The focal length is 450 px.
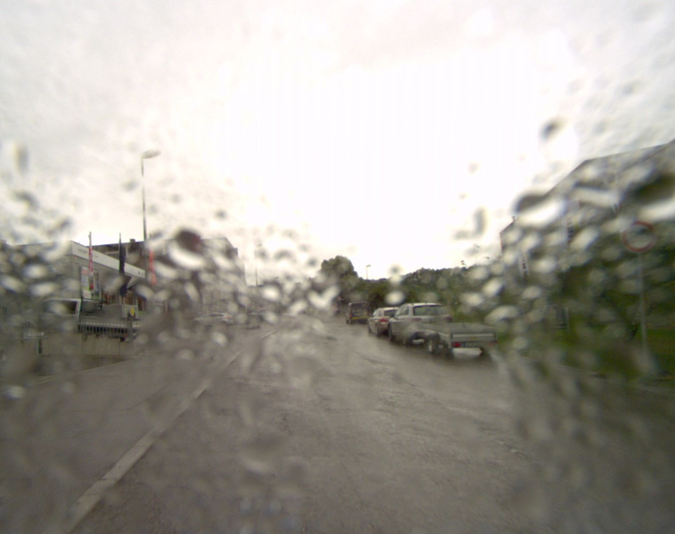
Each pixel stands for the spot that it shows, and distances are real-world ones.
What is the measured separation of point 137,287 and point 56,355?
70.3 ft

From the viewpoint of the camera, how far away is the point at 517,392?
9.01m

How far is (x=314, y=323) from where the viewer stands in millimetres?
44885

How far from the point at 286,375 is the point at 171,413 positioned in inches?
186

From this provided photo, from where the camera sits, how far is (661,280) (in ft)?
34.8

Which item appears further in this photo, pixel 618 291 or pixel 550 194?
pixel 550 194

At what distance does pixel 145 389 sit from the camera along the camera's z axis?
9075 millimetres

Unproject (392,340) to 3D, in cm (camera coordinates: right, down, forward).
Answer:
(229, 337, 2072)

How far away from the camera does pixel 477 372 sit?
1130 cm

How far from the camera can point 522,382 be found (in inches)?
399

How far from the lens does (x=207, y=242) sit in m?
59.9

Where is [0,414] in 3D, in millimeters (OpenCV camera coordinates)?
(-5921, 2542, 6691)

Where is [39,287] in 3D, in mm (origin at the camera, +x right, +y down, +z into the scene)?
(-18761, 1152, 25194)

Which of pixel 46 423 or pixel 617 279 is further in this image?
pixel 617 279

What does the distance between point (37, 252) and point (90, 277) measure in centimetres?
394

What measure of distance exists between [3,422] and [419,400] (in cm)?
710

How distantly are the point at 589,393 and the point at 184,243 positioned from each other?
47314 millimetres

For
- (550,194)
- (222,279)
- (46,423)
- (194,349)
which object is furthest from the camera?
(222,279)

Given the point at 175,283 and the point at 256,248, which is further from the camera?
the point at 175,283

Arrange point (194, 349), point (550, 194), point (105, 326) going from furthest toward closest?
point (550, 194)
point (194, 349)
point (105, 326)

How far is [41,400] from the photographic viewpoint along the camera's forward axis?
7957 mm

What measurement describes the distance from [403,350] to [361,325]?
64.0ft

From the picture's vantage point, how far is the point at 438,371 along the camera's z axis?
11586mm
